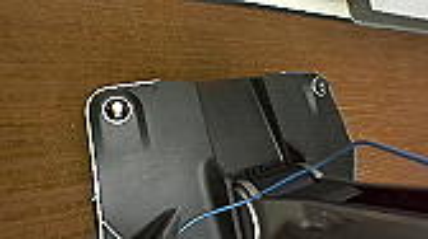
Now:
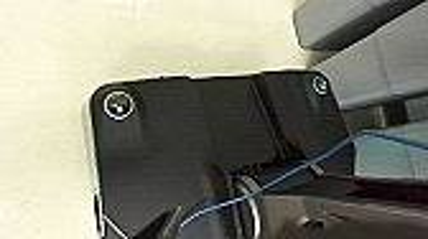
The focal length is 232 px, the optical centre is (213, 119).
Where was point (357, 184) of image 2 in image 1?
[358, 189]
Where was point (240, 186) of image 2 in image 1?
[240, 191]
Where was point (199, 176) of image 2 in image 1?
[198, 181]
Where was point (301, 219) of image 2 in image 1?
[301, 225]
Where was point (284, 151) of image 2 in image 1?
[283, 154]
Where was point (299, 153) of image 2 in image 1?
[298, 156]
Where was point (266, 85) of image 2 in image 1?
[265, 88]
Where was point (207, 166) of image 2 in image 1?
[206, 171]
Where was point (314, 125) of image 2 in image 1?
[313, 129]
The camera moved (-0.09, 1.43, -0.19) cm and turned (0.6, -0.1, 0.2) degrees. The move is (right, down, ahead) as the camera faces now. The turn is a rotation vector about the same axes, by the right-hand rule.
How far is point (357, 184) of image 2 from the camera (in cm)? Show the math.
Same point in image 1: (358, 189)
Lens distortion: small
With the camera's turn undone = (358, 189) rotated by (-0.6, 0.1, -0.2) degrees = (359, 191)
Disparity in y = 191 - 184 = 7 px, too small to triangulate
Estimated depth ≈ 35.1 cm
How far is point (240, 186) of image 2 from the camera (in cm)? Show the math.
Same point in image 1: (240, 191)
Lens distortion: small
With the camera's turn undone = (240, 191) rotated by (-0.6, 0.1, -0.2) degrees = (241, 194)
Disparity in y = 194 - 186 = 8 px, too small to triangulate
Estimated depth ≈ 41.2 cm
